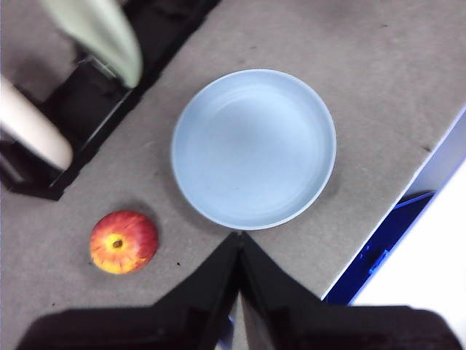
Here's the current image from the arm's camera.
Comparing the apple with the plate located at (255, 141), the longer one in reality is the plate.
Relative to the apple, the plate located at (255, 141) is on the right in the image.
